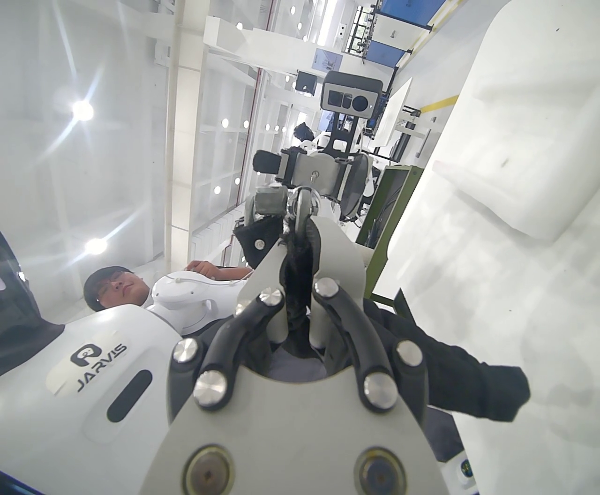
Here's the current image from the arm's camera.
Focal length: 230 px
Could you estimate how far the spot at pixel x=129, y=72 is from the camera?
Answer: 318 centimetres
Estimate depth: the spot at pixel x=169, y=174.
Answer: 423 centimetres
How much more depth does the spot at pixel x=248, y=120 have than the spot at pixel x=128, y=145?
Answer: 240 centimetres
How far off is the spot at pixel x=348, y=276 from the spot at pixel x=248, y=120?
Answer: 679 centimetres
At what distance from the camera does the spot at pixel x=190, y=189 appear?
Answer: 436 centimetres
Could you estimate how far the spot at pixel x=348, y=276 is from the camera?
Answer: 10 centimetres
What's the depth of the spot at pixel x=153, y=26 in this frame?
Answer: 319 centimetres
